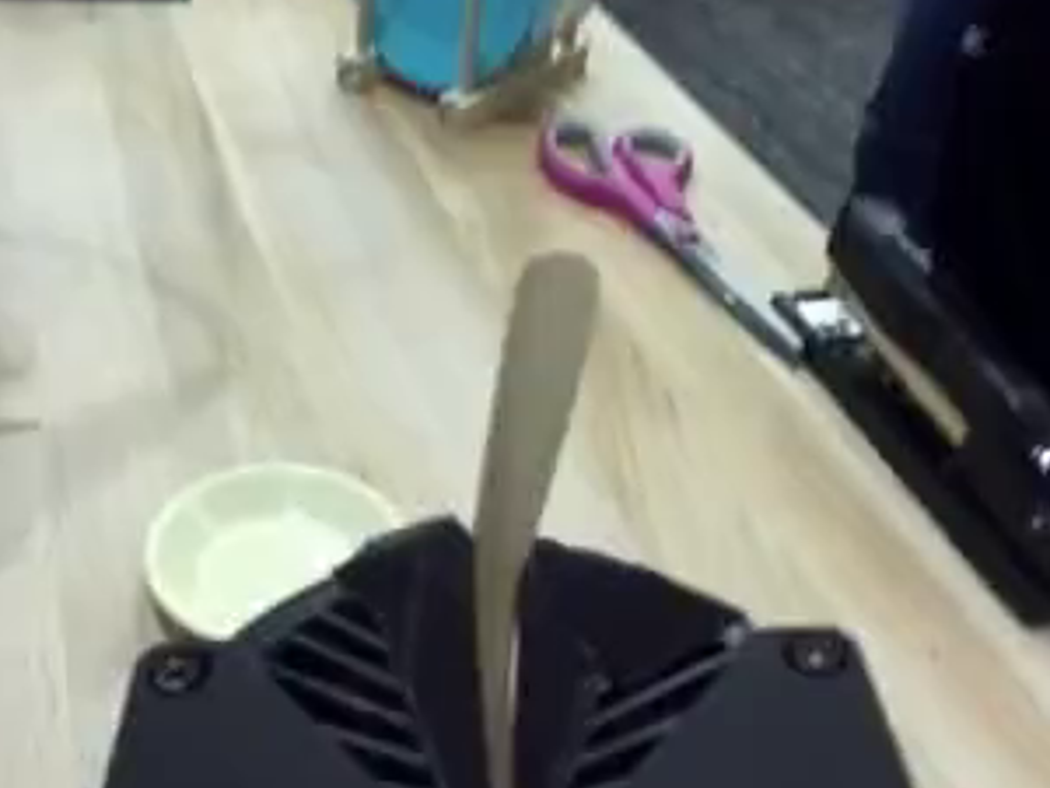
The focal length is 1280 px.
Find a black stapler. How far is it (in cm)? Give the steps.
Location: (957, 422)
Opposite edges: (896, 475), (1021, 373)
Span in the image = √((1021 − 896)² + (475 − 373)²) = 161 px
Physical span ≈ 5.7 cm
Distance = focal length × physical span ÷ span in the image = 1280 × 5.7 ÷ 161 = 45.3 cm
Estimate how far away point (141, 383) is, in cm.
45.6
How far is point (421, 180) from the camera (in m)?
0.602
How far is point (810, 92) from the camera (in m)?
2.994
